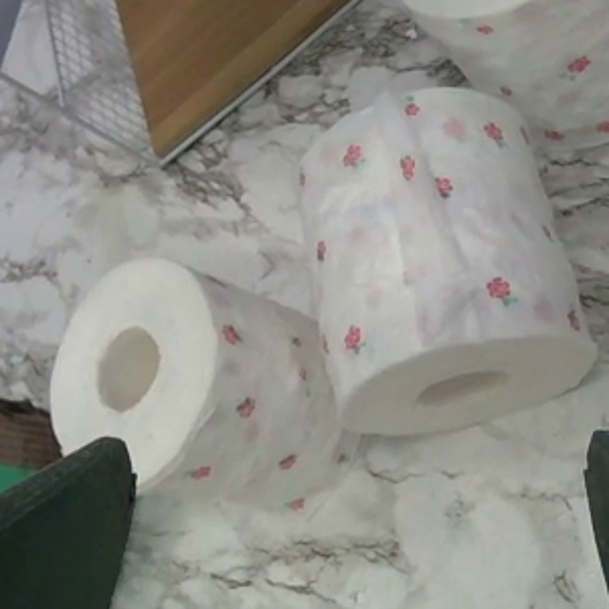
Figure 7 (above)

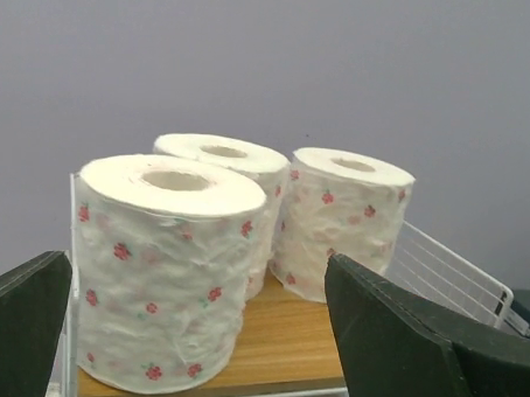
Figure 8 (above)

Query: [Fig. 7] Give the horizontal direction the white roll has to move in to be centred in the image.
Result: Left
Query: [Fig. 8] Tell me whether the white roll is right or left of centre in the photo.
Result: Left
